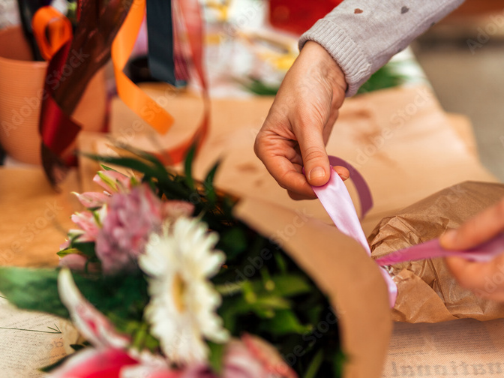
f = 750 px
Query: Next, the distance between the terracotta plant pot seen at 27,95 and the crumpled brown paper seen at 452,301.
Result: approximately 57.2 cm
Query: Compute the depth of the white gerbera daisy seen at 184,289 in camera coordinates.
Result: approximately 46.6 cm
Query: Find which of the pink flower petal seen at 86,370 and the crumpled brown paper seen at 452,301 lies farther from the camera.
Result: the crumpled brown paper
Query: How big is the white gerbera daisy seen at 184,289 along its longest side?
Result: approximately 9.0 cm
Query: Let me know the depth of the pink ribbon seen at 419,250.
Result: approximately 56.1 cm
